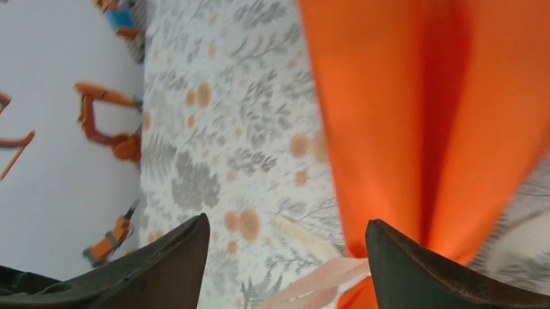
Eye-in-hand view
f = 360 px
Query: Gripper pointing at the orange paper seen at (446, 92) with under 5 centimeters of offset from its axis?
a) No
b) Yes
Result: a) No
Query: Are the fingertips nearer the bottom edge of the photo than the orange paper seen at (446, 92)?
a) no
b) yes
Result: b) yes
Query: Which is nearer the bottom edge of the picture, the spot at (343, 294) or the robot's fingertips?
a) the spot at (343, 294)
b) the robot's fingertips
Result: a) the spot at (343, 294)
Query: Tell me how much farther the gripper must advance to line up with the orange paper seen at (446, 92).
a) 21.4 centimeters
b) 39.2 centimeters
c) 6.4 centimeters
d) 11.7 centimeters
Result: d) 11.7 centimeters
